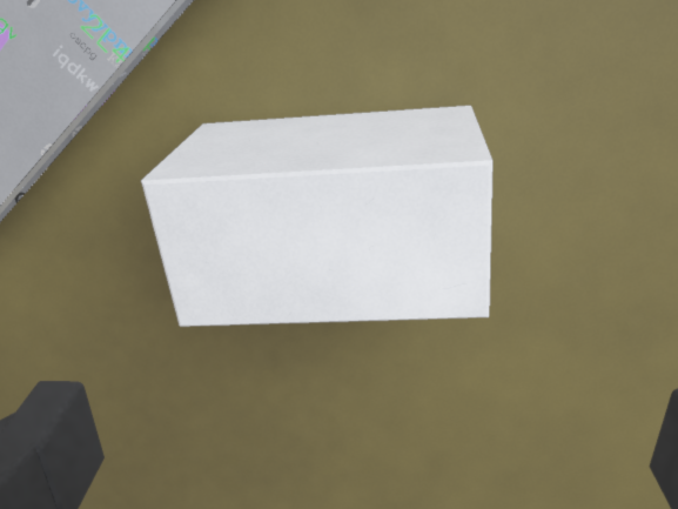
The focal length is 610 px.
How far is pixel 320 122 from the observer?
0.176m

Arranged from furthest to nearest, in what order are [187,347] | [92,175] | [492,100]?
1. [187,347]
2. [92,175]
3. [492,100]

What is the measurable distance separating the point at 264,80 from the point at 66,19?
0.054 m

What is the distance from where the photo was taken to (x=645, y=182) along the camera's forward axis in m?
0.184

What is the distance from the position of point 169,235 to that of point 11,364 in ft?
0.451

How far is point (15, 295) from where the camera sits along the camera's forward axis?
22.6 centimetres

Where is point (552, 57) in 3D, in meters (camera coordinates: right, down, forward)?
(0.060, -0.055, 0.170)

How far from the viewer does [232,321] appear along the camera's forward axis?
0.522ft

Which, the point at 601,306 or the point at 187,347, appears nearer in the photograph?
the point at 601,306

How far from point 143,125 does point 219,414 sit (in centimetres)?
11.8

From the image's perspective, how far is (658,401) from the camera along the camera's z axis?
0.220 m

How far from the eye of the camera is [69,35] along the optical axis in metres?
0.161

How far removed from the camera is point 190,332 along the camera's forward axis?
0.742 ft

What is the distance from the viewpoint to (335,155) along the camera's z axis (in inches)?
5.79

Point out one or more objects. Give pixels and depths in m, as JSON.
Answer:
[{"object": "box", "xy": [327, 219], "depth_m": 0.143}]

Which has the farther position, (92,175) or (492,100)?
(92,175)

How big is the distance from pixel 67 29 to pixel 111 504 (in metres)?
0.210

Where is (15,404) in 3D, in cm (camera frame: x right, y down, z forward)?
(-13.4, 6.2, 25.2)
